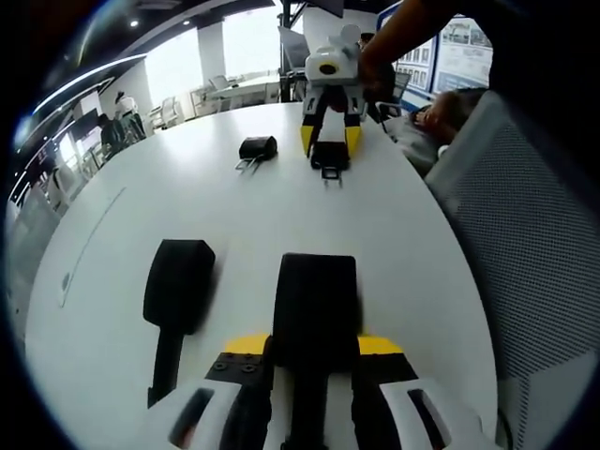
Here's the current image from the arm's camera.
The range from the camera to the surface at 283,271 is 4.9 in.
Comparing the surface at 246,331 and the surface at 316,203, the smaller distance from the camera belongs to the surface at 246,331.
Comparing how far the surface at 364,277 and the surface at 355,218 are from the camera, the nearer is the surface at 364,277.
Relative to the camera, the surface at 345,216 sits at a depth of 7.7 in.
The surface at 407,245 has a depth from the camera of 6.7 in.
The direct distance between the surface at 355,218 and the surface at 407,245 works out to 2.2 in.
